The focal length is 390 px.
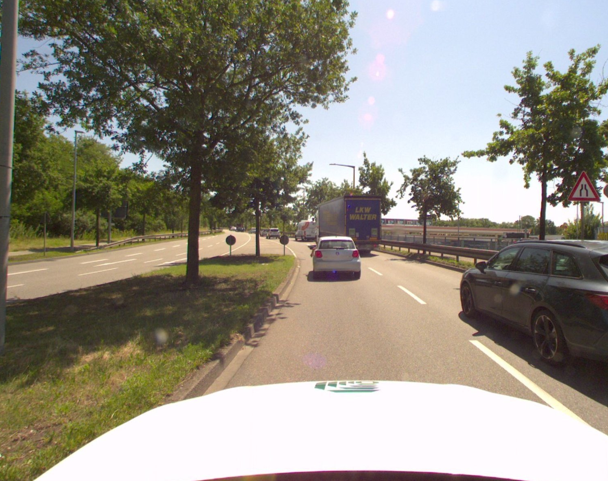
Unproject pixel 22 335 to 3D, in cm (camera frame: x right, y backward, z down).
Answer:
(-393, -603, 131)

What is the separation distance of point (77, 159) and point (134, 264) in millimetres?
43917

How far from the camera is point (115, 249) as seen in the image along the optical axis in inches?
1374

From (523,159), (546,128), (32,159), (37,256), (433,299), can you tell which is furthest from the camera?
(37,256)

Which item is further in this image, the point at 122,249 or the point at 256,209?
the point at 122,249

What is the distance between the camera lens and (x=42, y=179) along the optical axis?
76.9 feet

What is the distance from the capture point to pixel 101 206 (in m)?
32.1

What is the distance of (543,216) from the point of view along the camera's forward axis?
1139 cm

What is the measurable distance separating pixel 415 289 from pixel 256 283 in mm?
4447

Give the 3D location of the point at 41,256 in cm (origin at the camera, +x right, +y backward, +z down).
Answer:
(-1611, -2632, 96)

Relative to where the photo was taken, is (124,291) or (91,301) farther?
(124,291)

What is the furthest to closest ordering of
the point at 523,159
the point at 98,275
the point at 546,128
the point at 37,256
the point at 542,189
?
the point at 37,256
the point at 98,275
the point at 542,189
the point at 523,159
the point at 546,128

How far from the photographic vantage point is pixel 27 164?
22617 millimetres

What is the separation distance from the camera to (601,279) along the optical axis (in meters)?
3.75

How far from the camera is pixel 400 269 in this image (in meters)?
16.5

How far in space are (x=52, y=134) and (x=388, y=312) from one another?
23.7 feet

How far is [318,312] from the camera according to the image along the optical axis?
7.79 meters

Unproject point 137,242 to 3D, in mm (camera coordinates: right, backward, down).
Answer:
(-18014, -45538, 177)

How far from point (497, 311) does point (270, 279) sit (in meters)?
7.51

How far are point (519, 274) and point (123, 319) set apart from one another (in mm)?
6283

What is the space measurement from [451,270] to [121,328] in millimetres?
12673

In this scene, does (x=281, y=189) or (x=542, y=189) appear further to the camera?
(x=281, y=189)

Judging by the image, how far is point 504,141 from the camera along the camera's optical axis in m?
11.8
